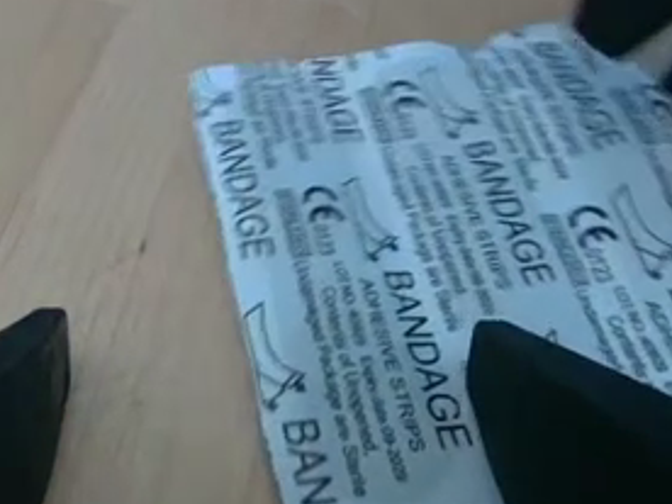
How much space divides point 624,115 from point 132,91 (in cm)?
7.8

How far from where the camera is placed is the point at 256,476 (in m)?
0.09

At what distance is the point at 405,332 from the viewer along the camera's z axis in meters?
0.10

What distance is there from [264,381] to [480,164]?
44mm

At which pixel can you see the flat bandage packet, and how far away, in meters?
(420, 266), 0.106 meters

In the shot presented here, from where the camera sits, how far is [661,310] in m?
0.12

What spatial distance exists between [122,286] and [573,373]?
5.3 centimetres

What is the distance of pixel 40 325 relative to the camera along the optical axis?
0.312 feet

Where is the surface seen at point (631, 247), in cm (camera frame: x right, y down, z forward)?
(4.1, -0.1, 12.1)

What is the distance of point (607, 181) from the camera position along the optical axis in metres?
0.12

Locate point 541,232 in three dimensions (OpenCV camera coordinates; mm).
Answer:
(27, -3, 114)

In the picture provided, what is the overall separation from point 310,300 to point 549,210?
3.8 cm

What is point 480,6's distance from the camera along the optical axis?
0.466ft

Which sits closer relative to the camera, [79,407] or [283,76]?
[79,407]

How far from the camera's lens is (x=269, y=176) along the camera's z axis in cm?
10.7

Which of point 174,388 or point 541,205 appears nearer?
point 174,388

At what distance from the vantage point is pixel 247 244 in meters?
0.10

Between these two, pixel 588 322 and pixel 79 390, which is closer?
pixel 79 390
